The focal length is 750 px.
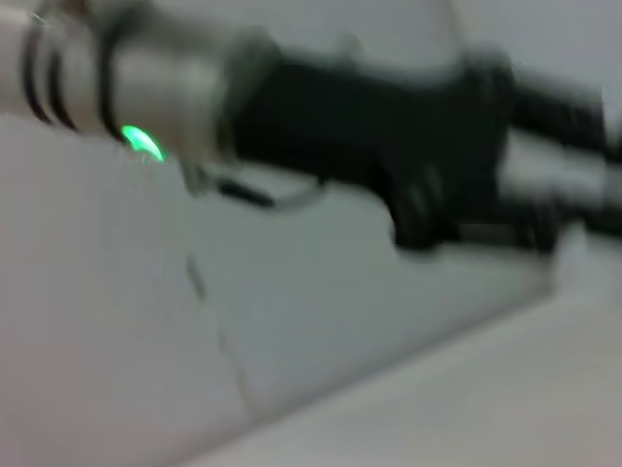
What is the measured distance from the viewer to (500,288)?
0.888 meters

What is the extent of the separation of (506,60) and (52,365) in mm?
567

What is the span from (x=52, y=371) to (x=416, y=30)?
20.92 inches

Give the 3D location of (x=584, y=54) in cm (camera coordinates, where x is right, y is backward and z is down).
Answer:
(25.1, -69.4, -16.5)

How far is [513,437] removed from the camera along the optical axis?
1.982 feet

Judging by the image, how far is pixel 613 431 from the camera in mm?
559

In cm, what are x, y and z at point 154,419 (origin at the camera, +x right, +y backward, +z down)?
(-16.2, -78.9, 19.3)

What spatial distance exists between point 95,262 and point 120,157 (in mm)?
108

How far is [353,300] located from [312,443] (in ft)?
0.586

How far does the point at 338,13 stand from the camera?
2.705 ft

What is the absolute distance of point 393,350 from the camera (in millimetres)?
858

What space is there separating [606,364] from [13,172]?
0.584m

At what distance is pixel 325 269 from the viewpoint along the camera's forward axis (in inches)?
32.76

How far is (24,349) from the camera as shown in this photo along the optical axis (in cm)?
75.3

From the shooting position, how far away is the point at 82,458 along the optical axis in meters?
0.772

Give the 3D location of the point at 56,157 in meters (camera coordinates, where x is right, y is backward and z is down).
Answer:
(-0.249, -0.752, -0.074)

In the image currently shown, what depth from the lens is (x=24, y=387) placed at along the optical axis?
2.471 feet

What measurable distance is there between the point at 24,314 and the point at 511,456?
1.570 feet
